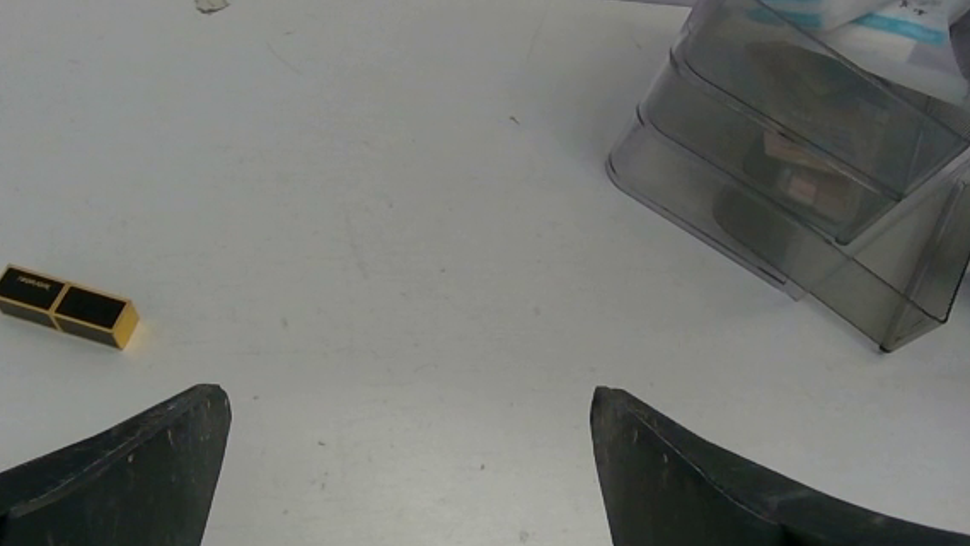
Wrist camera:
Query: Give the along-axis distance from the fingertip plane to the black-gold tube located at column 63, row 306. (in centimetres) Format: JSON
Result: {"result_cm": 16.3}
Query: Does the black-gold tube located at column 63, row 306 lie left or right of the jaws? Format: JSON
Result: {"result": "left"}
